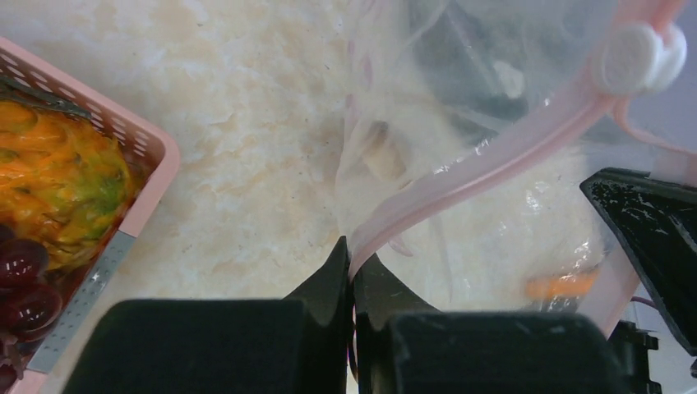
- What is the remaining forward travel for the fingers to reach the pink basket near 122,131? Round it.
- 9 cm.
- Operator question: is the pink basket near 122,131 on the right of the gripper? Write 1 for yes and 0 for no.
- 0
